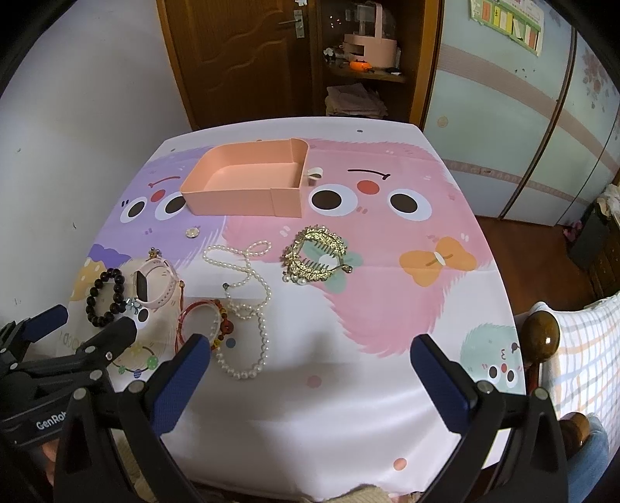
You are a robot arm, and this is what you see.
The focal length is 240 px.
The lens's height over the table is 22.0 centimeters.
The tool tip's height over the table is 9.2 centimeters.
